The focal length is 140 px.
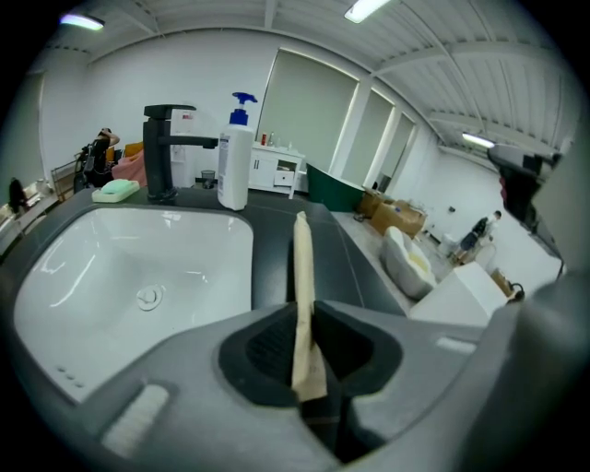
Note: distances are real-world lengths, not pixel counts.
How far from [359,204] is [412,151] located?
208.0cm

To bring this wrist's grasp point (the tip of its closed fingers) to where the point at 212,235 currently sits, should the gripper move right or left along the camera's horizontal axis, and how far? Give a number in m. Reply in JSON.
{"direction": "left", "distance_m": 0.135}

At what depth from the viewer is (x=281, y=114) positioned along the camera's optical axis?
1.82m

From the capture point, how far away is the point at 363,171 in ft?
9.13

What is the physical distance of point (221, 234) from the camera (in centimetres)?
18.6

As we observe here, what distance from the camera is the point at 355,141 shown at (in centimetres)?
233.0

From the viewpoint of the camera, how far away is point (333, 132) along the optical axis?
2.19 m

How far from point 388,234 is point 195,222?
63.80 inches

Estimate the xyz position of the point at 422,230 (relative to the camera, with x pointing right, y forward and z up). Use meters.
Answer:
(3.445, 3.221, 0.123)

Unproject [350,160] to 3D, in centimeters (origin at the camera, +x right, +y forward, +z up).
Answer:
(101.0, 256.2, 149.9)

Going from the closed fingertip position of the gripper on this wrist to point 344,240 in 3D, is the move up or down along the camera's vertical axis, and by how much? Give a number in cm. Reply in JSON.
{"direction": "up", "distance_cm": 4.2}

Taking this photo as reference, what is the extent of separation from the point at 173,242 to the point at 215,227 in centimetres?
6.4

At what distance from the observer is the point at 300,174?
2418 millimetres

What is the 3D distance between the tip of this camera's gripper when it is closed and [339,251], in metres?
0.13

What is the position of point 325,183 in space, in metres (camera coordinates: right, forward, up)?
(0.376, 2.027, 0.766)

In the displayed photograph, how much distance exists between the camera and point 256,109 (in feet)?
5.42

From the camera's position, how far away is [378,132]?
2.29 metres

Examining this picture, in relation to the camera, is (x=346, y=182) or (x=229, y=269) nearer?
(x=229, y=269)

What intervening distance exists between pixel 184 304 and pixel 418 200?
5.20 m

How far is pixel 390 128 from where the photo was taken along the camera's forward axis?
219.1cm

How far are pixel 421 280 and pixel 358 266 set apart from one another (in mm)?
1311

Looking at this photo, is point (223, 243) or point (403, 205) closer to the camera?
point (223, 243)

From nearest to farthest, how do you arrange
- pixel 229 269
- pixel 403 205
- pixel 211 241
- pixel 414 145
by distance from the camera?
1. pixel 229 269
2. pixel 211 241
3. pixel 403 205
4. pixel 414 145

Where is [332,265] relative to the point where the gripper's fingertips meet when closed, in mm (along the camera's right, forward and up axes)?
(37, 86, 9)

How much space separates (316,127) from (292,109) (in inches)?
20.30

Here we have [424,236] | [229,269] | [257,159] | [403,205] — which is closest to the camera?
[229,269]

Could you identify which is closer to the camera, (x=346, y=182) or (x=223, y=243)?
(x=223, y=243)
